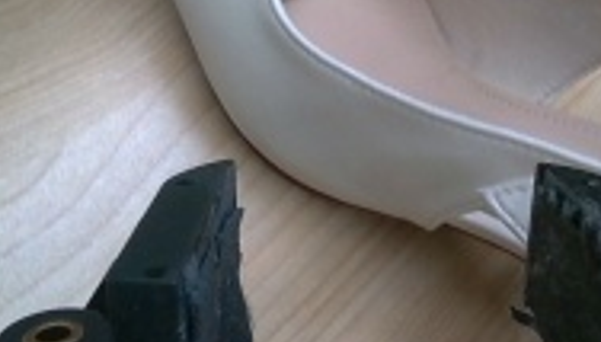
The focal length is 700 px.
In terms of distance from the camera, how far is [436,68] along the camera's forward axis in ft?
0.64

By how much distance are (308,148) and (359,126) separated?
0.70 inches

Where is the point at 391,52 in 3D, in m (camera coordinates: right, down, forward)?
(0.025, -0.033, 0.195)

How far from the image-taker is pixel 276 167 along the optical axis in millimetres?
186

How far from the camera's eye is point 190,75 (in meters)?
0.19

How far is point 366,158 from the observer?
15.7cm

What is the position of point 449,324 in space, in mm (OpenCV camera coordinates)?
(40, 42, 186)

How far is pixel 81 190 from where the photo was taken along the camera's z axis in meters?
0.17

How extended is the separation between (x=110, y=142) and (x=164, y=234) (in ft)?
0.31

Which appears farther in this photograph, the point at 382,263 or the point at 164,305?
the point at 382,263

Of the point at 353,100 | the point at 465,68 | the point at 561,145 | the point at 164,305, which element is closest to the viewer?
the point at 164,305

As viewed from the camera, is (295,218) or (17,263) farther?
(295,218)

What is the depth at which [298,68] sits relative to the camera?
15.6 centimetres

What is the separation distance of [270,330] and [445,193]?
0.06 meters

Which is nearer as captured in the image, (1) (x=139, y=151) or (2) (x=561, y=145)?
(2) (x=561, y=145)

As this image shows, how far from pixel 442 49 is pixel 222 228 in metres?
0.12

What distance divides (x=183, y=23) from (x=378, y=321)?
0.314 ft

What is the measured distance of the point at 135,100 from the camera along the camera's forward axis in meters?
0.18

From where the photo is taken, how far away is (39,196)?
0.530 ft

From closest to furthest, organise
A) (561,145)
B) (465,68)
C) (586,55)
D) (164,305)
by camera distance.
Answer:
(164,305) → (561,145) → (586,55) → (465,68)

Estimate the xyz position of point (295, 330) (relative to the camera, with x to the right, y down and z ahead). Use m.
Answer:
(-0.001, 0.040, 0.170)

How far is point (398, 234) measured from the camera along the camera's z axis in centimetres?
19.1

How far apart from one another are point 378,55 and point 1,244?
0.353ft
